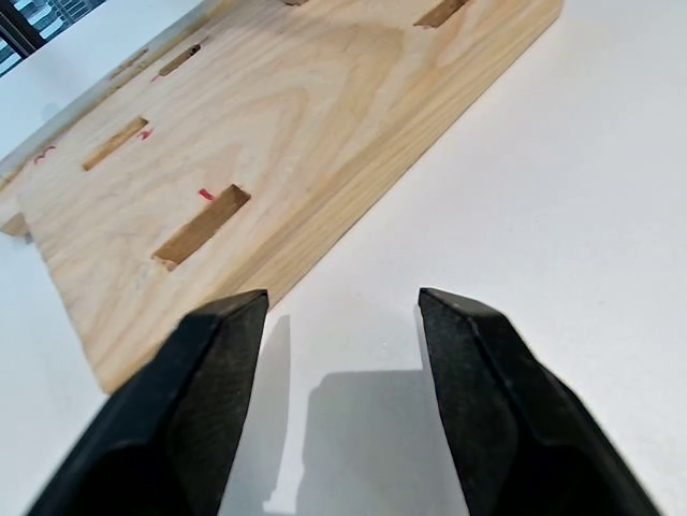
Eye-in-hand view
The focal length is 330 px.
### Determine whether the spot at <361, 259> or the spot at <617, 376> is closer to the camera. Reply in plain English.
Pretty sure it's the spot at <617, 376>.

### Q: distance between the spot at <274, 446> and the spot at <414, 371>? (in cm) Reply in plain English.
About 5.0 centimetres.

### Find the depth of the spot at <212, 332>. (in cm) Reply in plain English.
It's roughly 6.8 centimetres from the lens.

